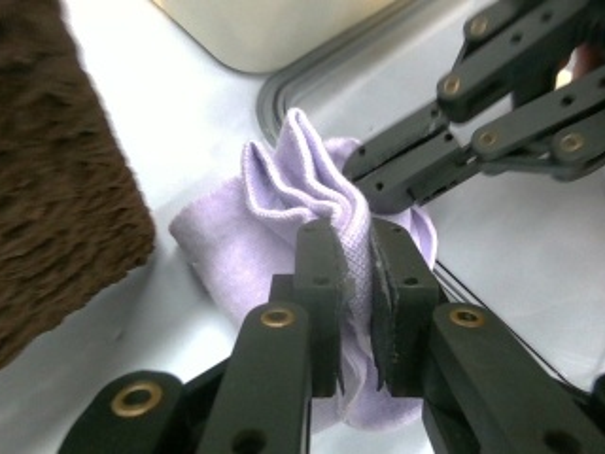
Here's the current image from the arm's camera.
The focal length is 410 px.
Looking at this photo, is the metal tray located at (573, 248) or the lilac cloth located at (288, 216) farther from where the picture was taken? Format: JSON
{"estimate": "metal tray"}
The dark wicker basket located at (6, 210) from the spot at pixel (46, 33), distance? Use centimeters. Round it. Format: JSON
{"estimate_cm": 4}
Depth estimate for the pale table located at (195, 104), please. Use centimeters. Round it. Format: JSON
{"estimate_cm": 18}
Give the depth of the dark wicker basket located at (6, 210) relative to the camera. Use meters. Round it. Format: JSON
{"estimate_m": 0.08}
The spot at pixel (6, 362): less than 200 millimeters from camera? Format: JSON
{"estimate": true}
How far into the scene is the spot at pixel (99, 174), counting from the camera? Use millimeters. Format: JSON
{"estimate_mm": 95}
